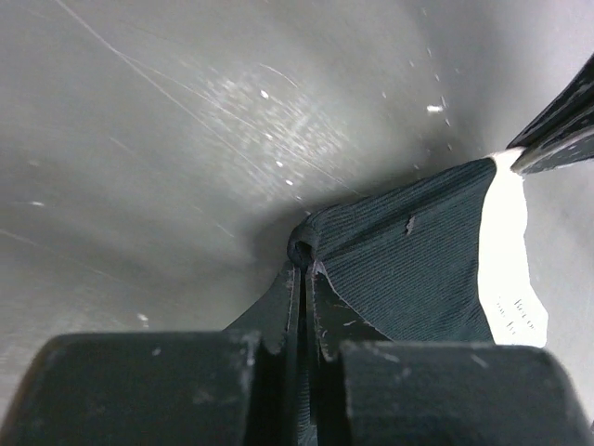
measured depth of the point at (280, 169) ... 149 mm.
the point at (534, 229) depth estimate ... 226 mm.
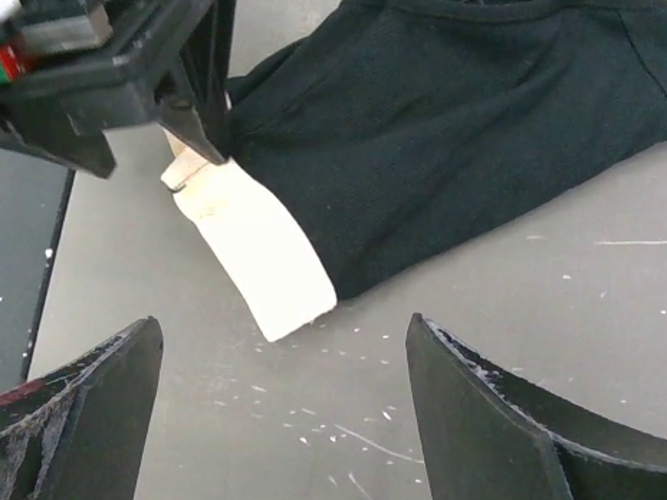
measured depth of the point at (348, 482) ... 265 mm.
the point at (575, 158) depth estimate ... 273 mm.
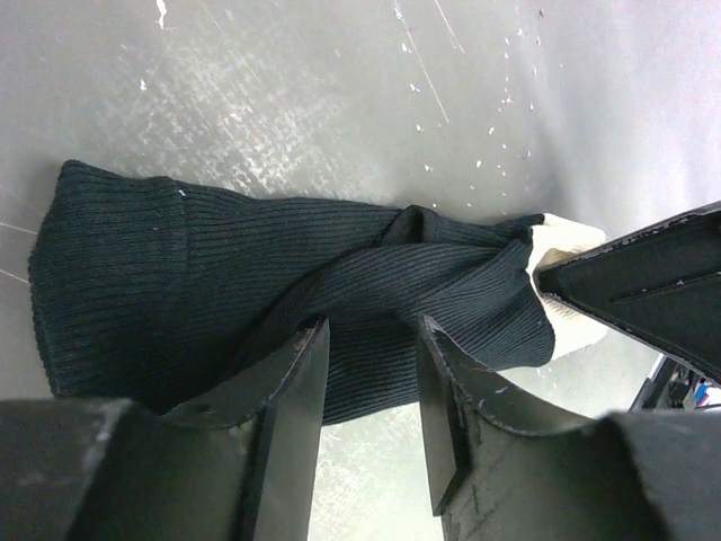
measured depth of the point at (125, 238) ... 102 mm.
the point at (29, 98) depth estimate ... 97 mm.
